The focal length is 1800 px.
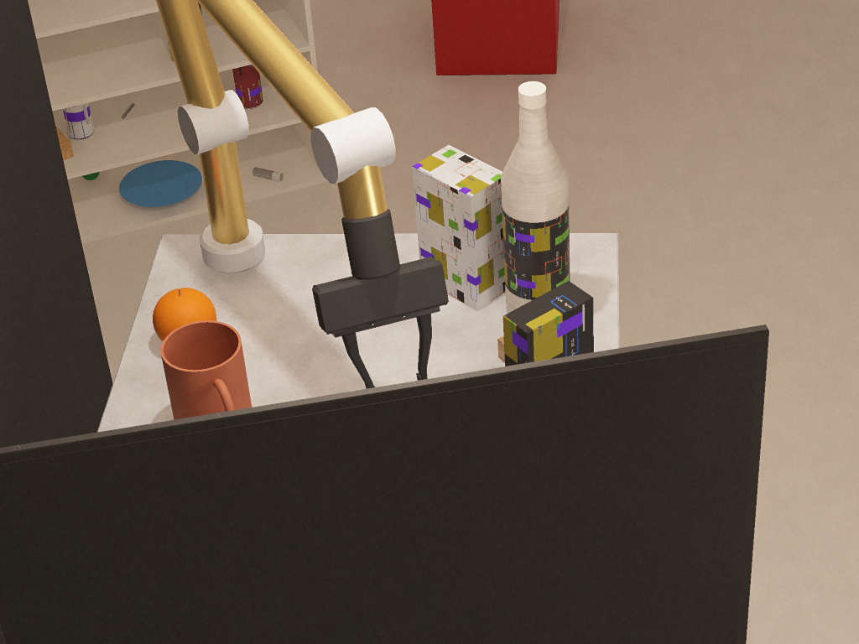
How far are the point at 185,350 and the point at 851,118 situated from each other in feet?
7.31

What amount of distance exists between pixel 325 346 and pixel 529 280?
251mm

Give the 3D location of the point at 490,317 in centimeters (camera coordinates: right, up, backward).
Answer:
(7.2, 0.5, -212.4)

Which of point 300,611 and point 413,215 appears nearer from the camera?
point 300,611

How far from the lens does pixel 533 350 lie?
6.042ft

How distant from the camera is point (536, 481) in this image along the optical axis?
54.84 inches

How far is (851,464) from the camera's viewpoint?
9.855 ft

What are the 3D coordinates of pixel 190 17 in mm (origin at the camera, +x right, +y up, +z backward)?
(-276, 352, -2074)

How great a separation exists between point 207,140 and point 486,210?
33.8 centimetres

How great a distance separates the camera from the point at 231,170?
215.2 centimetres

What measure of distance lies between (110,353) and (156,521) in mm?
2046

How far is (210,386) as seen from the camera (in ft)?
6.32

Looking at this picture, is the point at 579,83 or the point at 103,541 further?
the point at 579,83

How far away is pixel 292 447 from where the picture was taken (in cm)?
132.7

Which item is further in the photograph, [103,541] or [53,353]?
[53,353]

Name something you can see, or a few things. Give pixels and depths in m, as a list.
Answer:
- bottle (534,206): 1.997 m

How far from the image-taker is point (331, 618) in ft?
4.74

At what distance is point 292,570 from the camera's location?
1405mm
